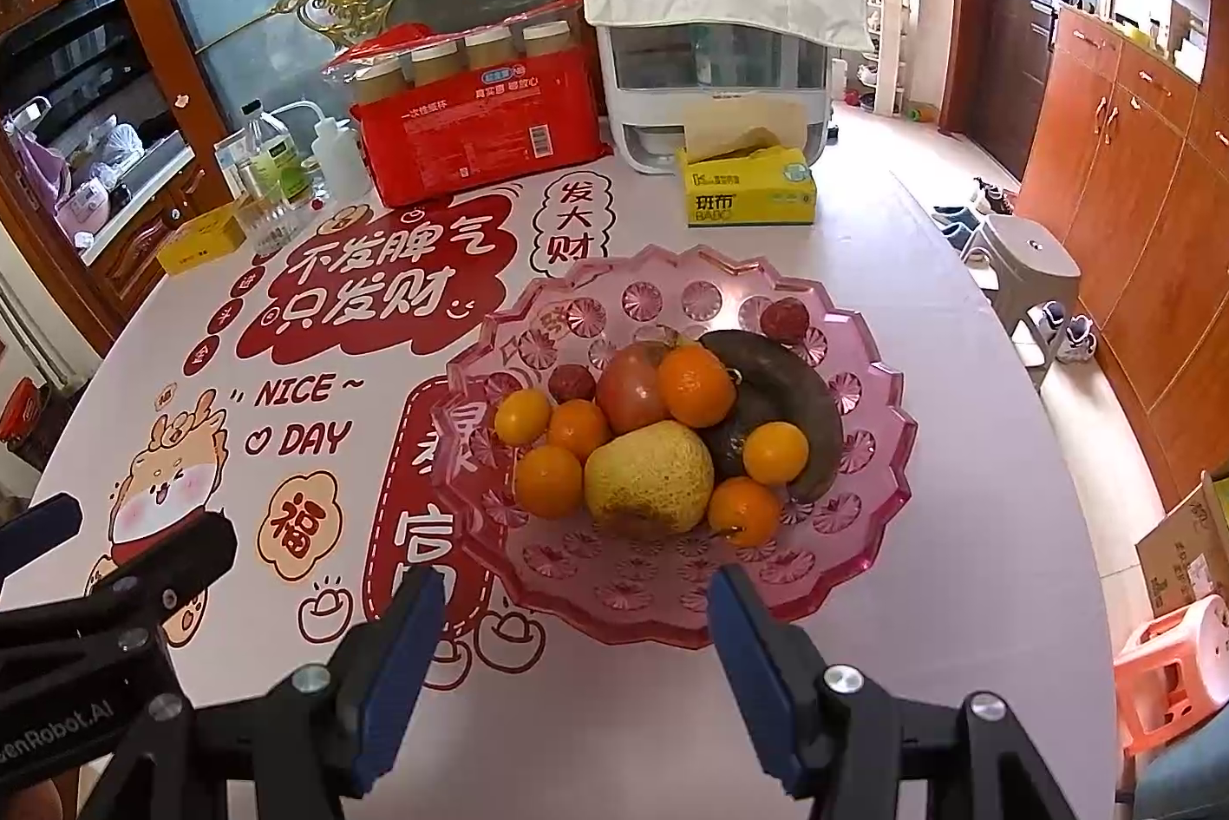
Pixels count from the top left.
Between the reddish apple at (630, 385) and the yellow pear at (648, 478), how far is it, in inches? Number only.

2.9

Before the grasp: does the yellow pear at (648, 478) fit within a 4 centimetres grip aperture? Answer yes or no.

no

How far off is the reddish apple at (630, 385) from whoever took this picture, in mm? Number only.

311

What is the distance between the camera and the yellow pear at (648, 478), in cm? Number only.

25.8

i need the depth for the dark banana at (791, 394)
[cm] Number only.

29.1

